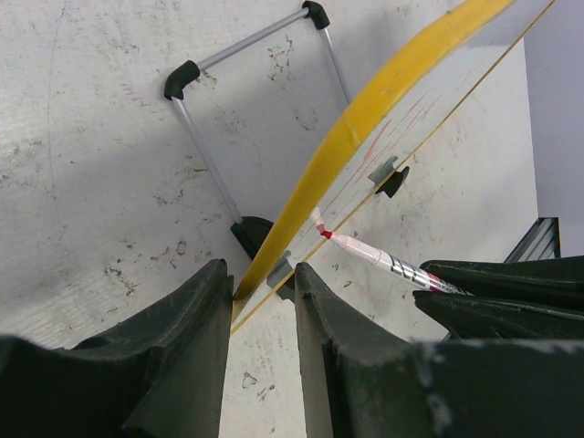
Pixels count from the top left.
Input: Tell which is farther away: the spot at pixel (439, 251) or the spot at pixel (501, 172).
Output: spot at pixel (501, 172)
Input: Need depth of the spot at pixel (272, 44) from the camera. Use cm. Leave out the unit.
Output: 28.0
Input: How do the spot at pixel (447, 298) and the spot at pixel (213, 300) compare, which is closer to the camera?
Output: spot at pixel (213, 300)
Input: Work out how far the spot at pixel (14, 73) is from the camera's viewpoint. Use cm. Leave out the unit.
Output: 17.5
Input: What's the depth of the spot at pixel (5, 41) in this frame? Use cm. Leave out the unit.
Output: 17.2
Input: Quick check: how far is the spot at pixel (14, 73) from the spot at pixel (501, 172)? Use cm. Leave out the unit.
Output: 59.4
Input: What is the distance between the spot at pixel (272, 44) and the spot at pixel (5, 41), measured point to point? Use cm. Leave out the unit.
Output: 16.4
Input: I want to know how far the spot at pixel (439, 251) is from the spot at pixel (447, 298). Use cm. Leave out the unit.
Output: 26.5
